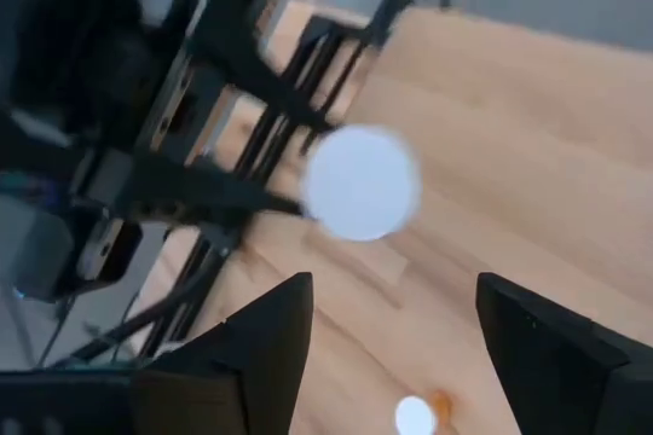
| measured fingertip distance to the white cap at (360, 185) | 5.8 centimetres |
